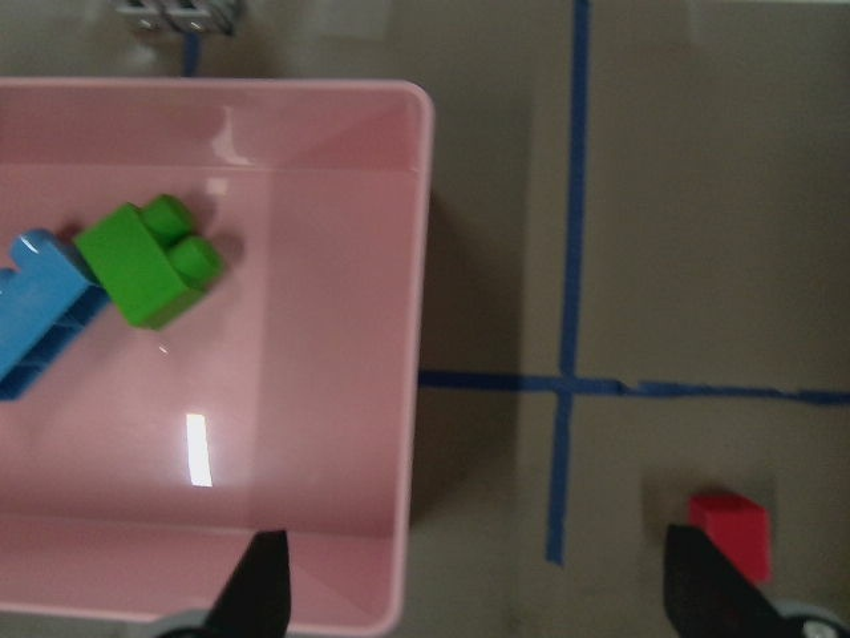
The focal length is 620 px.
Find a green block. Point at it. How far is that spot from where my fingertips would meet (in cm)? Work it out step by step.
Where the fingertips would meet: pixel (473, 541), depth ≈ 16.0 cm
Green block: pixel (154, 266), depth ≈ 34.5 cm
Forward = object depth - fingertip depth = 34.5 - 16.0 = 18.5 cm
Right of the fingertips ≈ -16.4 cm
Down from the fingertips ≈ -8.7 cm
Straight-line distance = √(forward² + right² + down²) = √(18.5² + (-16.4)² + (-8.7)²) = 26.2 cm
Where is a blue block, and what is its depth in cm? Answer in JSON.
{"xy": [51, 299], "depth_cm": 34.8}
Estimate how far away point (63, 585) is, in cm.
29.0
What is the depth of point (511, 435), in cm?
36.2
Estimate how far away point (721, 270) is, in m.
0.359
